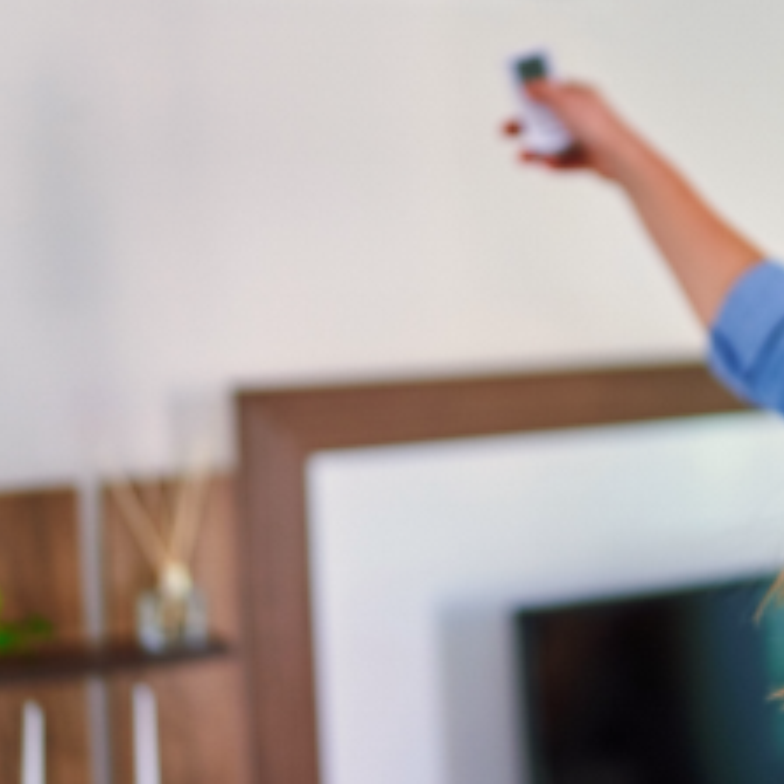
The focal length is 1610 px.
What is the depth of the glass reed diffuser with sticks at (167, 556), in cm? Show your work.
Edge pixels: (128, 480), (149, 652)
Physical size ≈ 22.7 cm
Apparent size = √((149 - 128)² + (652 - 480)²) = 173 px
Distance from the camera = focal length · physical size / apparent size = 1610 · 22.7 / 173 = 211.3 cm
